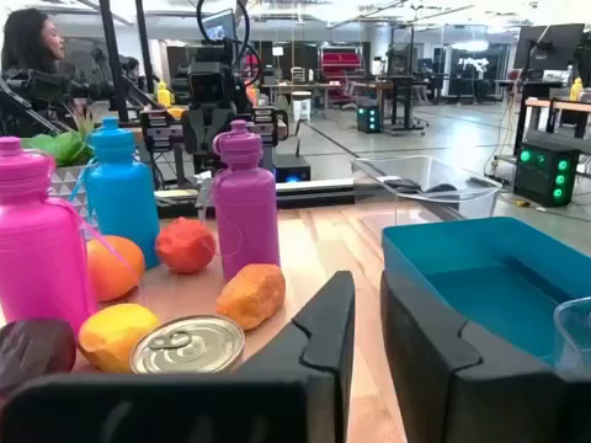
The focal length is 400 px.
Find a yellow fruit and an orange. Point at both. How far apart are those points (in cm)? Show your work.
Yellow fruit: pixel (117, 326), depth ≈ 33.3 cm
Orange: pixel (115, 277), depth ≈ 43.7 cm
Difference in the image plane ≈ 6.5 cm
Depth difference = 43.7 - 33.3 = 10.4 cm
Distance = sqrt(difference in the image plane^2 + depth difference^2) = sqrt(6.5^2 + 10.4^2) = 12.3 cm
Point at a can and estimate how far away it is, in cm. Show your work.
Pixel: (196, 343)
Edges: (135, 345), (243, 343)
Size in pixels = sqrt((243 - 135)^2 + (345 - 343)^2) = 108 px
Actual size ≈ 8.8 cm
Distance = focal length * actual size / size in pixels = 400 * 8.8 / 108 = 32.6 cm
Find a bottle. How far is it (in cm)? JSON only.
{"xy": [27, 227], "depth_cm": 32.8}
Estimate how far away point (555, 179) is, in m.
3.21
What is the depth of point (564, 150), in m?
3.15
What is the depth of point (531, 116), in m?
3.74
